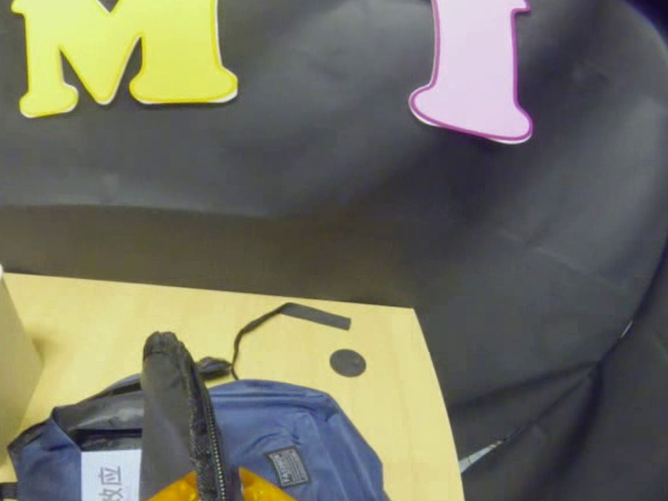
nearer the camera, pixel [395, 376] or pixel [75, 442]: Pixel [75, 442]
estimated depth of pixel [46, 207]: 535 mm
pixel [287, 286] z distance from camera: 650 mm
